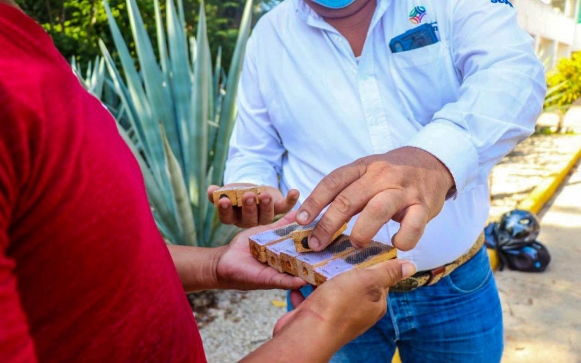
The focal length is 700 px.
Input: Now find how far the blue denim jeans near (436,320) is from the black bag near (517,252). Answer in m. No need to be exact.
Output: approximately 1.8 metres
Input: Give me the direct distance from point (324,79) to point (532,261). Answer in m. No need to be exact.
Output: approximately 2.0 metres
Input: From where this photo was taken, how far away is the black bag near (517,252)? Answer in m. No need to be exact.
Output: approximately 3.3 metres
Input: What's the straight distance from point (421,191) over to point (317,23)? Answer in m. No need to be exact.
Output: approximately 0.6 metres
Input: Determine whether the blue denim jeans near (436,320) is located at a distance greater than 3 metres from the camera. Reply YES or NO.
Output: NO
